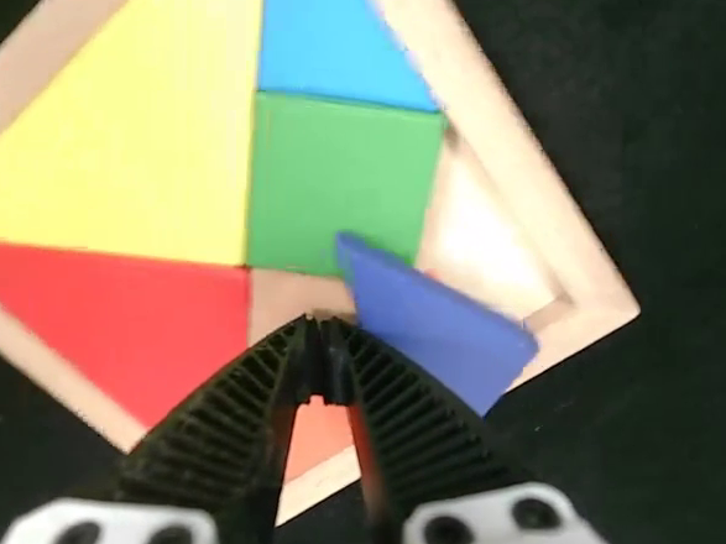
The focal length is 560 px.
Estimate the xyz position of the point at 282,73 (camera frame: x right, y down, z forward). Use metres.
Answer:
(-0.015, -0.038, 0.106)

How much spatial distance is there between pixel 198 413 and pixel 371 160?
0.06 metres

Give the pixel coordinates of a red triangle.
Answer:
(119, 324)

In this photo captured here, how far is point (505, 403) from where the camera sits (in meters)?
0.15

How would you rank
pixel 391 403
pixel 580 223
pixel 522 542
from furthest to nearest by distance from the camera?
pixel 580 223 > pixel 391 403 > pixel 522 542

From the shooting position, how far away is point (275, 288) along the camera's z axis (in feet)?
0.42

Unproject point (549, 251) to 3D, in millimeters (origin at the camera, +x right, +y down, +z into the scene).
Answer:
(41, -5, 125)

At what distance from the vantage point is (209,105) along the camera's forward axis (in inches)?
4.25

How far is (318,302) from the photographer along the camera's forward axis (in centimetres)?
13.1

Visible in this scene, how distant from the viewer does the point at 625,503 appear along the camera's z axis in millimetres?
162

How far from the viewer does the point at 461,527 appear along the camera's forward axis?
0.08 meters

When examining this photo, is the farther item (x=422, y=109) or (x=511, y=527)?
(x=422, y=109)

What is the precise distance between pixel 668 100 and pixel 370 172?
0.06 m

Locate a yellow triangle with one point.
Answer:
(131,145)

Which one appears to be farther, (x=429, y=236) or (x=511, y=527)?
(x=429, y=236)

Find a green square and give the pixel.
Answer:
(341, 182)

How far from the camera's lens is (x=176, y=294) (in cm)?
12.7

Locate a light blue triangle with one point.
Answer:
(322, 40)

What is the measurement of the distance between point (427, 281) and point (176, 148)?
0.06 meters

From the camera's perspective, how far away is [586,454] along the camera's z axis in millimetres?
154

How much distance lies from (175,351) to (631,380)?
113 mm
